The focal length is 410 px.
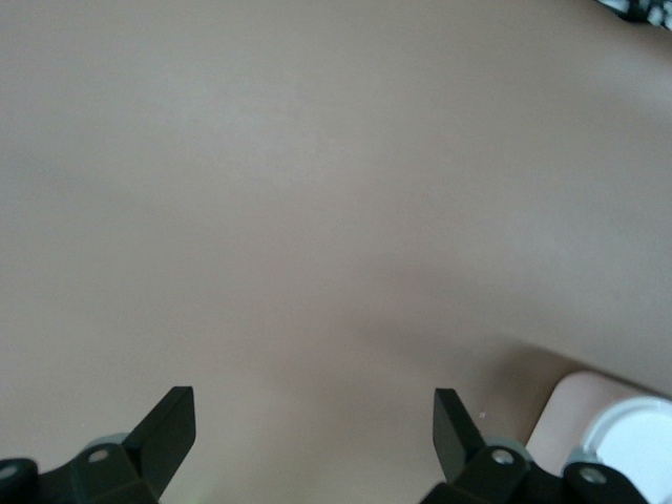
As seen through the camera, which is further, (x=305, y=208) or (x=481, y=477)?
(x=305, y=208)

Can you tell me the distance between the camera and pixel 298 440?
0.644 meters

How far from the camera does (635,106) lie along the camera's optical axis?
1.806 feet

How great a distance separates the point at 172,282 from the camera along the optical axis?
0.616 meters

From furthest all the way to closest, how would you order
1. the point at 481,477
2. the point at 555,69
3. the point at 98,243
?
the point at 98,243
the point at 555,69
the point at 481,477

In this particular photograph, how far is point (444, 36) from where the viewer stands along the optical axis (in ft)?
1.802

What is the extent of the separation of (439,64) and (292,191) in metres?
0.268

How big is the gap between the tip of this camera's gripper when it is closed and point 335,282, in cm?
44.1

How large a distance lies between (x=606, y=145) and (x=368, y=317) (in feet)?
1.354

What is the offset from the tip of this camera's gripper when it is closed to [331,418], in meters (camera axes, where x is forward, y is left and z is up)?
(0.472, 0.002, -0.191)

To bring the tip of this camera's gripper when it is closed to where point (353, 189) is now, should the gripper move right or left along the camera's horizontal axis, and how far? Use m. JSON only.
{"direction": "right", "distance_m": 0.030}

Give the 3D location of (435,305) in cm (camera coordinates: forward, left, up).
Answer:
(60.3, -14.2, -7.2)

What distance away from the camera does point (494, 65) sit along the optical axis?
0.552 meters

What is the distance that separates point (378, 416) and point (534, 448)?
0.229 m

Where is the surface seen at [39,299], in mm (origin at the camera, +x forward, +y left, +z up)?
(630, 469, -68)

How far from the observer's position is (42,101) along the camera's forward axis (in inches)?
23.09

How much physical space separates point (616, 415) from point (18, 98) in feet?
2.923

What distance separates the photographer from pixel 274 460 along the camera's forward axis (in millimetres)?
651

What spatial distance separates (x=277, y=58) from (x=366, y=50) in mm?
124

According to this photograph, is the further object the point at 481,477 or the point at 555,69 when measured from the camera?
the point at 555,69

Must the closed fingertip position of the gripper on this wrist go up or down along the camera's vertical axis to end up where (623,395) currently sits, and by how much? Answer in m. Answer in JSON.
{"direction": "down", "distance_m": 0.104}

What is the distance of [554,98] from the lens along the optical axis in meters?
0.554

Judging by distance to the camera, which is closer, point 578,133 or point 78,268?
point 578,133

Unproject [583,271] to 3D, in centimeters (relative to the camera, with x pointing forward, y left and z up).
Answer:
(58.6, -35.4, -2.2)

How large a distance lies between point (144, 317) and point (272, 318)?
0.658 feet

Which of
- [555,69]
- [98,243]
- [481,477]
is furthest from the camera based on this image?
[98,243]

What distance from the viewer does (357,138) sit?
574mm
